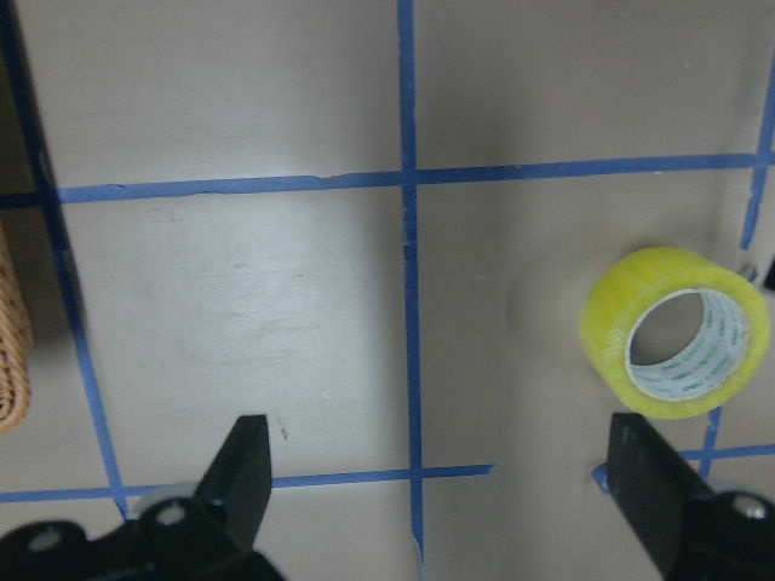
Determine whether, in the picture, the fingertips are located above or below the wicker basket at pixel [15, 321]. Below.
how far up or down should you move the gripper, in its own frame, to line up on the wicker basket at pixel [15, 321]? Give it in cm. Down 2.0 cm.
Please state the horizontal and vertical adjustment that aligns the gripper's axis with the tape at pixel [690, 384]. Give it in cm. Right 19.2 cm / down 7.9 cm.
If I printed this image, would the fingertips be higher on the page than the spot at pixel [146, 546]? Yes.
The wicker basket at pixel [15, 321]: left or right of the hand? Left.
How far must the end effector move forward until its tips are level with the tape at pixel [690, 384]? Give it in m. 0.237 m.
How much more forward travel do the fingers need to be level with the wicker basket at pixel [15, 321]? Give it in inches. 7.1 in.
